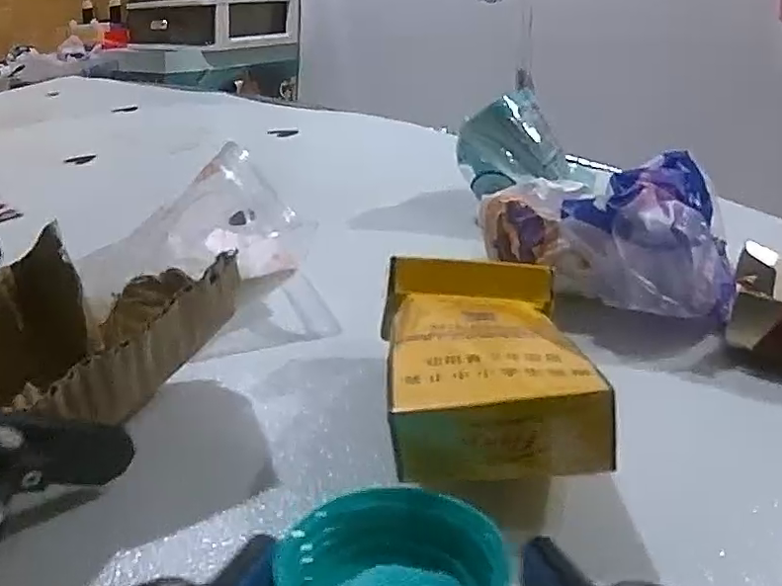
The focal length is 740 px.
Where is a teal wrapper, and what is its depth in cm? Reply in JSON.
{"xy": [510, 138], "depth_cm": 38.1}
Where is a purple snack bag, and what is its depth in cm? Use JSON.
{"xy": [628, 243], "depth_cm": 26.9}
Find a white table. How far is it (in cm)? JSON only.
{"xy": [738, 478], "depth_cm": 20.8}
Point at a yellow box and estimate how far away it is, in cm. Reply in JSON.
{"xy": [494, 391], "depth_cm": 18.0}
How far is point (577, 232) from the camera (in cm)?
28.0
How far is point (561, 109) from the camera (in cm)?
109.0
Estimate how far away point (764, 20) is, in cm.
81.2
